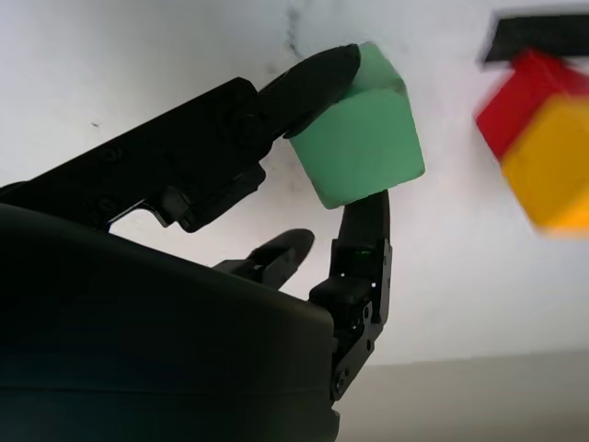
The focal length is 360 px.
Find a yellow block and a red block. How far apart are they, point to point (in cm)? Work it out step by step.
Yellow block: pixel (545, 168), depth ≈ 17.2 cm
Red block: pixel (540, 75), depth ≈ 18.6 cm
Difference across the image ≈ 5.1 cm
Depth difference = 18.6 - 17.2 = 1.4 cm
Distance = sqrt(difference across the image^2 + depth difference^2) = sqrt(5.1^2 + 1.4^2) = 5.3 cm
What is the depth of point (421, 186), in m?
0.285
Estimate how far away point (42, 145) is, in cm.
23.2
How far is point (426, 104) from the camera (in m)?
0.225
